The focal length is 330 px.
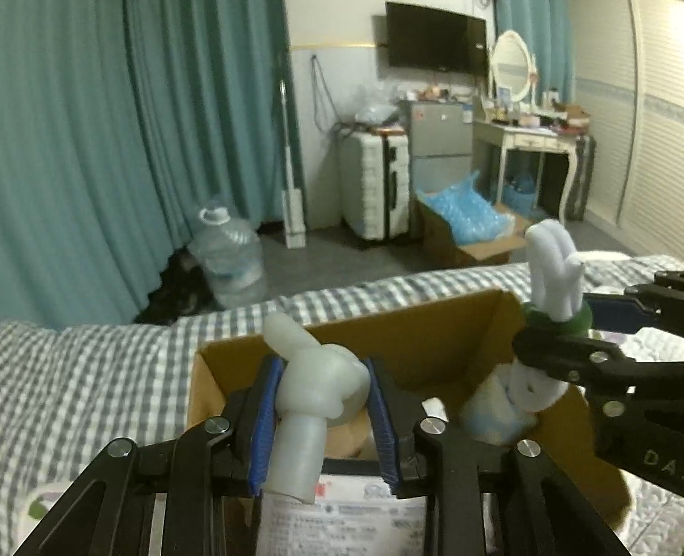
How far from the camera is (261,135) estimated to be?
5.798 ft

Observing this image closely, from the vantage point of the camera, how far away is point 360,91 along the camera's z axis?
169.2cm

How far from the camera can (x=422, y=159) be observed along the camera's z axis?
1616 mm

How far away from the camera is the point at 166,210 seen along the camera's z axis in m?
1.72

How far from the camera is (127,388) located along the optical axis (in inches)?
10.56

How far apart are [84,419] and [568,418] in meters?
0.42

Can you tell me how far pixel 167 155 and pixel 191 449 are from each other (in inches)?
78.04

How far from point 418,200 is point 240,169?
3.430 feet

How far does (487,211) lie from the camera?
4.654 ft

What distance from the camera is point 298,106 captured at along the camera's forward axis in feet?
5.57

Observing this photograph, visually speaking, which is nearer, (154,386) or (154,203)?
(154,386)

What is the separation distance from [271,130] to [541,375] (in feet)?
6.37

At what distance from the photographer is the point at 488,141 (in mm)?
1762

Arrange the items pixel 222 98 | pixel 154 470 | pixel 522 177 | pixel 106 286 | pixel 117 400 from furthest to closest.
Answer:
pixel 522 177 → pixel 222 98 → pixel 106 286 → pixel 117 400 → pixel 154 470

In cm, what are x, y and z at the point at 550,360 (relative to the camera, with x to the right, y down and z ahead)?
(9.5, 3.7, 12.3)

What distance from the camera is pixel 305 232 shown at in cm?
207.4

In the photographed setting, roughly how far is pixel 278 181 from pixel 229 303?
0.86 m

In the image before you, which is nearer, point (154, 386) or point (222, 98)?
point (154, 386)

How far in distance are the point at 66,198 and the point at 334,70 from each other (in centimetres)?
152.8

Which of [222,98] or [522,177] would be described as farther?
[522,177]

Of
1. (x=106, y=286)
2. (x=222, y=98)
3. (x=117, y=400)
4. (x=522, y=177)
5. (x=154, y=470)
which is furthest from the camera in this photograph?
(x=522, y=177)

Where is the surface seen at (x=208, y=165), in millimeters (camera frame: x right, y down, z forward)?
(-793, -680, 1755)

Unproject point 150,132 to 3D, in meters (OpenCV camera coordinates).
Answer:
(-1.057, -0.825, 1.458)
